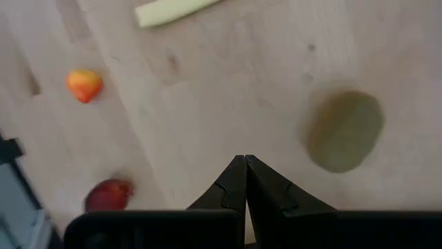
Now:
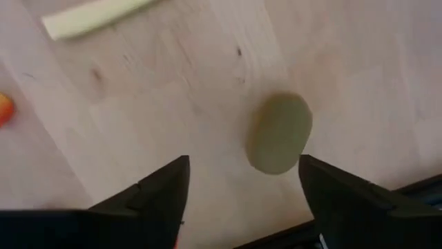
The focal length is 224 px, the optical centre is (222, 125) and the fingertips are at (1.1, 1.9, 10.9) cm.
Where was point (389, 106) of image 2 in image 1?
out of view
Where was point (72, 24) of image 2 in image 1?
[159, 13]
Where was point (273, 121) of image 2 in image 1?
[340, 118]
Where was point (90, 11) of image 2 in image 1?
[176, 2]
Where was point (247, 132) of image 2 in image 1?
[309, 127]
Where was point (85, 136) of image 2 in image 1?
[156, 116]
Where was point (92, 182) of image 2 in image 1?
[156, 158]
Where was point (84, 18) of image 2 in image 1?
[170, 8]
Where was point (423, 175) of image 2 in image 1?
out of view
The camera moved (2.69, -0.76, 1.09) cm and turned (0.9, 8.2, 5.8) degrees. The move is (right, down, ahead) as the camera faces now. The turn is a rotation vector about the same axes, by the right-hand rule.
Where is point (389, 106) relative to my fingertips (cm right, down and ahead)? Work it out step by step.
Same point in image 1: out of view, so can't triangulate
Depth by eye ≈ 20.2 cm
Right of the camera ≈ 15.3 cm
Down from the camera ≈ -1.8 cm
Offset = (right, down, depth) − fingertips = (15.3, -1.8, 20.2) − (1.1, 1.9, 10.9) = (14.2, -3.7, 9.3) cm
Between the fingers? no
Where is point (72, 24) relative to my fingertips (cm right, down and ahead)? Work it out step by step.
Same point in image 1: (159, 13)
Lens distortion: small
With the camera's turn undone = (159, 13) rotated by (-0.9, -8.2, -5.8) degrees = (112, 20)
Disparity in x = 112 − 72 = 40 px
Pixels from centre = 112 − 222 = -110 px
Depth = (focal length × move right − pixels from centre × move ahead) ÷ disparity = (224 × 2.69 − (-110) × 1.09) ÷ 40 = (602.56 − (-119.9)) ÷ 40 = 722.46 ÷ 40 = 18.1 cm
Right of the camera ≈ -12.3 cm
Down from the camera ≈ -8.3 cm
Offset = (right, down, depth) − fingertips = (-12.3, -8.3, 18.1) − (1.1, 1.9, 10.9) = (-13.4, -10.2, 7.2) cm
Between the fingers? no
